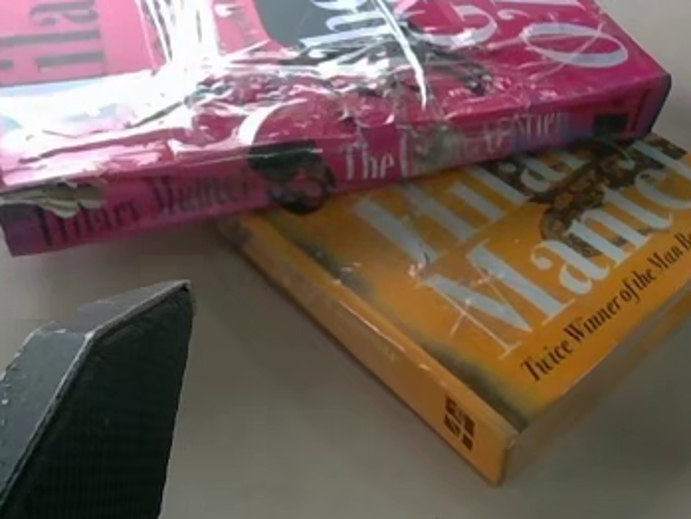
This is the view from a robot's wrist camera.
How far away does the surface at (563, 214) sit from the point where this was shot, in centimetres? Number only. 25.4
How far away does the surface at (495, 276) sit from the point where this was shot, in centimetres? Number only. 23.3
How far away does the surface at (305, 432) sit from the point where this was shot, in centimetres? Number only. 21.0
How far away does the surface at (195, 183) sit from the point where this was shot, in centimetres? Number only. 23.0
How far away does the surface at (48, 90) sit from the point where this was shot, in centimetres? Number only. 24.9
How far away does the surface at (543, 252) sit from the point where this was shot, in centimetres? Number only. 24.1
